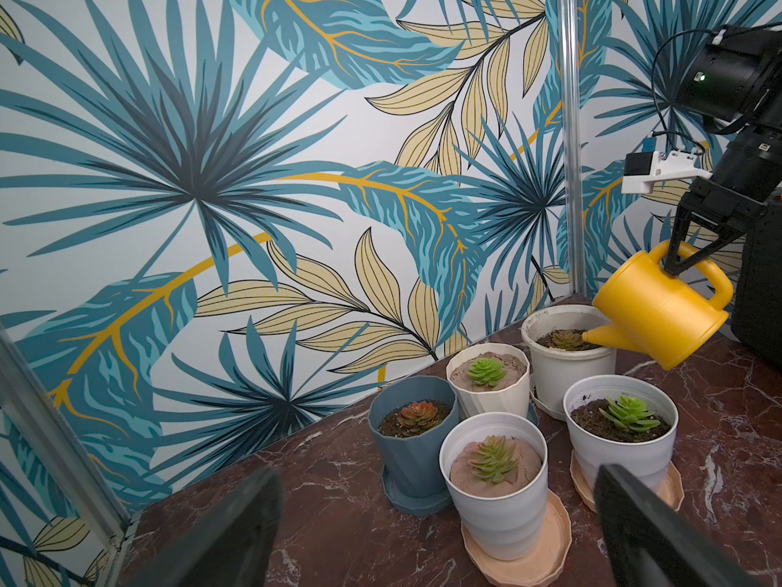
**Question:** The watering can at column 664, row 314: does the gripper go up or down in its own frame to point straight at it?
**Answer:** down

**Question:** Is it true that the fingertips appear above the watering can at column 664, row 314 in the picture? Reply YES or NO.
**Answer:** NO

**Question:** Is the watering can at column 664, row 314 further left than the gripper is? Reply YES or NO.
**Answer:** NO

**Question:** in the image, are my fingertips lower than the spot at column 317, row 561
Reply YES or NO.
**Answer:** NO

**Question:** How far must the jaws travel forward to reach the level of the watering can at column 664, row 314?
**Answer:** 11.0 inches

